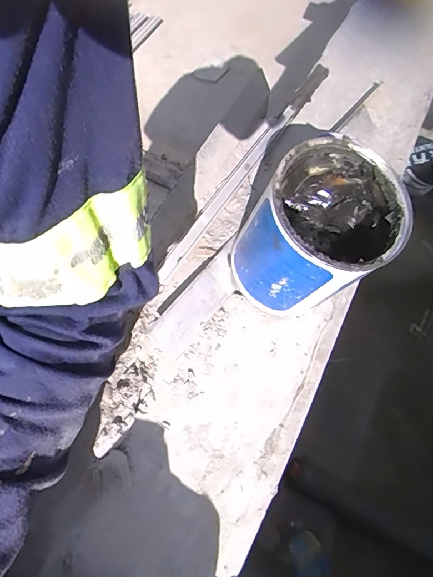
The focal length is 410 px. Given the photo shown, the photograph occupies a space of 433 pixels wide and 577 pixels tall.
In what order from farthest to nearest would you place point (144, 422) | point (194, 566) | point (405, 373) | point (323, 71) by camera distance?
point (405, 373) > point (323, 71) > point (144, 422) > point (194, 566)

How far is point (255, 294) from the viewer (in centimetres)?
35.2

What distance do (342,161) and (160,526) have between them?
0.30 meters

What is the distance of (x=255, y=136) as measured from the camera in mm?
455

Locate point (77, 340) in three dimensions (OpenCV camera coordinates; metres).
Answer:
(-0.074, 0.028, 0.218)

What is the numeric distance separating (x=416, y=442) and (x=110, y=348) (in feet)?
4.47

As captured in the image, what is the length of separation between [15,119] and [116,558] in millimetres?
293

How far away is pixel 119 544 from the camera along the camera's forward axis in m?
0.29

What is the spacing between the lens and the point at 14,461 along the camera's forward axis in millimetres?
196

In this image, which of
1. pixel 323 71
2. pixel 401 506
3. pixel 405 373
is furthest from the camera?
pixel 405 373

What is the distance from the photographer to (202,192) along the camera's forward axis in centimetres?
41.1

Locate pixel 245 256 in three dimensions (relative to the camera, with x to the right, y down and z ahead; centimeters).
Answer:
(2.4, -2.6, 33.5)

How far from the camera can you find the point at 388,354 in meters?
1.42

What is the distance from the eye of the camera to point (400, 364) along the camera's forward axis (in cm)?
140.1

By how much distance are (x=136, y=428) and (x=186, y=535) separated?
0.284 ft

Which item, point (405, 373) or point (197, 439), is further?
point (405, 373)

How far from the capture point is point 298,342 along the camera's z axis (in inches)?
14.38

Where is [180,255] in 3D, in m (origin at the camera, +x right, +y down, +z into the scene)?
(-0.034, -0.031, 0.382)

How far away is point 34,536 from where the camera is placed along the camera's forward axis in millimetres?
280

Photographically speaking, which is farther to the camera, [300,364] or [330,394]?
[330,394]

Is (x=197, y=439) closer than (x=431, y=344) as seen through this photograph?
Yes

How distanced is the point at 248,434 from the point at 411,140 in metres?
0.38

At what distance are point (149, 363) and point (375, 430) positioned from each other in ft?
4.09
